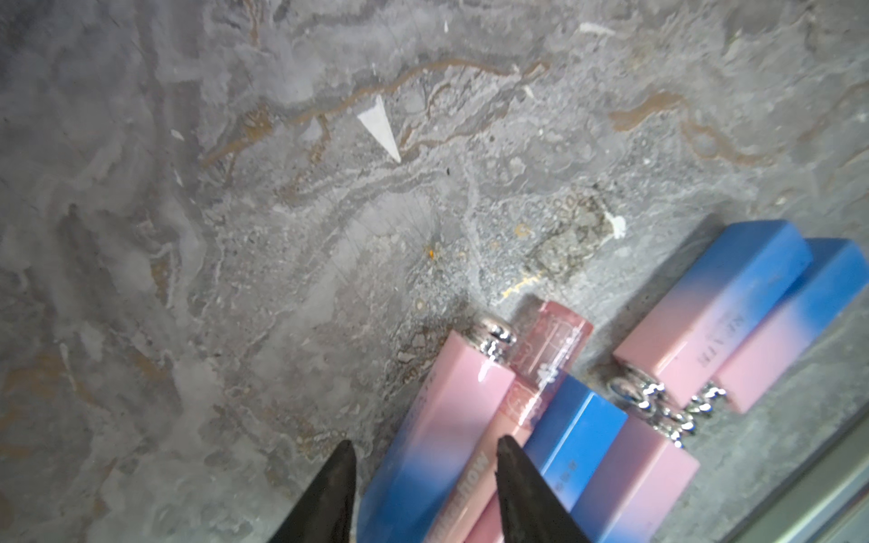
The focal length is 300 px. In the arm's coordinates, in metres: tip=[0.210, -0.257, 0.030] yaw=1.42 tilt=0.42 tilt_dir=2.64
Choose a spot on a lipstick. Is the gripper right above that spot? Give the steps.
Lipstick: pixel (550, 345)
Where the gripper would land: (426, 449)
Gap right in the image: about 0.041 m
Gap up in the image: about 0.029 m
Image right, in the arm's axes = (cos(yaw), sin(yaw)) = (cos(1.42), sin(1.42)) = (0.150, 0.989)
Image up, in the arm's axes = (-sin(yaw), cos(yaw)) = (-0.989, 0.150)
Move = gap right * image right + gap up * image up = 0.041 * (0.150, 0.989) + 0.029 * (-0.989, 0.150) = (-0.023, 0.045) m
Target = tip + move = (0.210, -0.257) + (-0.023, 0.045) = (0.187, -0.212) m
Distance to move = sqrt((-0.023)^2 + 0.045^2) = 0.051 m
Lined up (within 0.02 m)? 0.051 >= 0.02, so no
